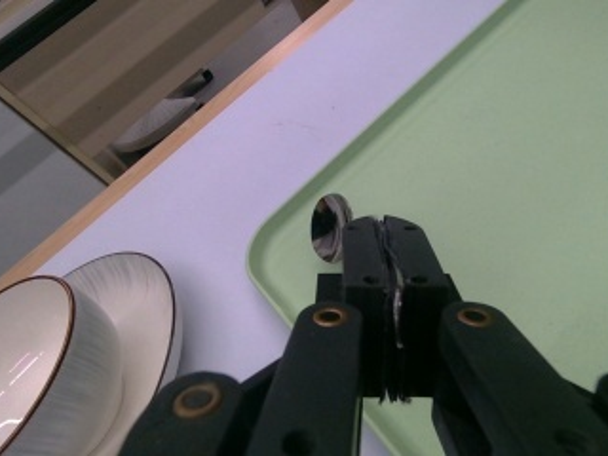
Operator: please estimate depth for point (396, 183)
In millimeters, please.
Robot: 254
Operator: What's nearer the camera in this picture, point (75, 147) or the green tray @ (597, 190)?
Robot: green tray @ (597, 190)
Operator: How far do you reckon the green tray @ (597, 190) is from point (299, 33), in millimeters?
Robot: 425
